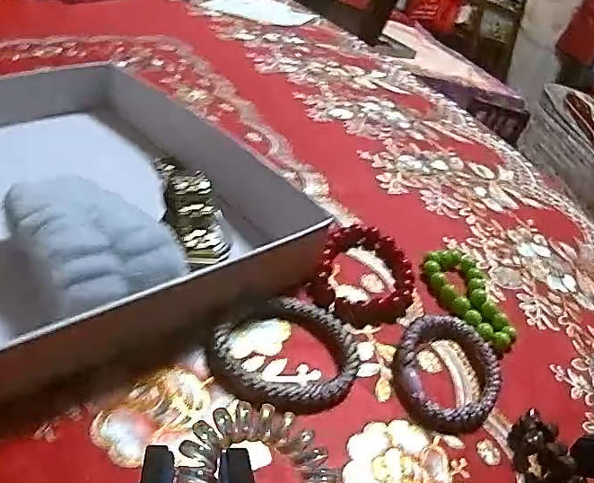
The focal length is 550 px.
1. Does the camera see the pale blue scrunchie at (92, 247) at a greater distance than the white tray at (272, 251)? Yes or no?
No
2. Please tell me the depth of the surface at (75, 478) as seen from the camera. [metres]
0.151 m
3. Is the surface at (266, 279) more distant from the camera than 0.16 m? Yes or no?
Yes
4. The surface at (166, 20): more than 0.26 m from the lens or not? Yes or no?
Yes
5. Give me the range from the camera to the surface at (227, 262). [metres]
0.204 m
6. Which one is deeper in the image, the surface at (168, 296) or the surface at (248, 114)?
The surface at (248, 114)
